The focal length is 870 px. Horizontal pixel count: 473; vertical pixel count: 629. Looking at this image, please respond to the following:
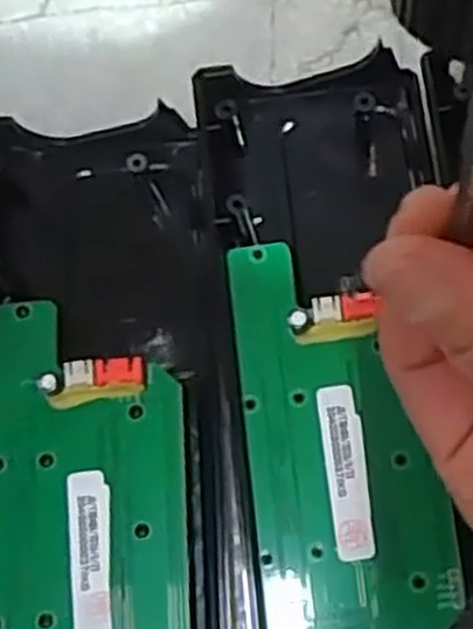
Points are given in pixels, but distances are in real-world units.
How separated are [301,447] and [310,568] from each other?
3.4cm

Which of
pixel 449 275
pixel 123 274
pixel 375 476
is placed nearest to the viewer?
pixel 449 275

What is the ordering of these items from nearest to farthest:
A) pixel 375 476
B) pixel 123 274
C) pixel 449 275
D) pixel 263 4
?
pixel 449 275 < pixel 375 476 < pixel 123 274 < pixel 263 4

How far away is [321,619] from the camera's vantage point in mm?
227

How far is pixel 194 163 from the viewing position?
28.6cm

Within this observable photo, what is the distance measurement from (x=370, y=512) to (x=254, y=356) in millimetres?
56

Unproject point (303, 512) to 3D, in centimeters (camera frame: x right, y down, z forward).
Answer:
(1.8, 5.5, 23.7)

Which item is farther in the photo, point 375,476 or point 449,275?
point 375,476

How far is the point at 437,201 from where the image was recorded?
150 mm

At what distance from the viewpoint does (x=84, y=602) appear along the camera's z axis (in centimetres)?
23.7

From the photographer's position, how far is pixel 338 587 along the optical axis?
0.749 feet

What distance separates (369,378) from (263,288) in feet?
0.137

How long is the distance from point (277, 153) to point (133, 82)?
5.6 cm

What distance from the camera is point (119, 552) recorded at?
0.241 metres

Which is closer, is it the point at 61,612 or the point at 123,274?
the point at 61,612

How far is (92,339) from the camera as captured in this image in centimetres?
26.9

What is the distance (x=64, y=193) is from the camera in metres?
0.288

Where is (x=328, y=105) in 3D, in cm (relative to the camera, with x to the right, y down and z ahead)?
(3.0, -6.5, 28.5)

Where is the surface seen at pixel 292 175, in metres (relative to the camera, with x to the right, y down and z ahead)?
(0.018, -0.043, 0.282)

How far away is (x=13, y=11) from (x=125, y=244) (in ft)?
0.302

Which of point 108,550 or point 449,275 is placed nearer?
point 449,275

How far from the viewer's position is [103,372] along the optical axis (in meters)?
0.253

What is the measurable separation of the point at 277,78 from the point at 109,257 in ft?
0.267
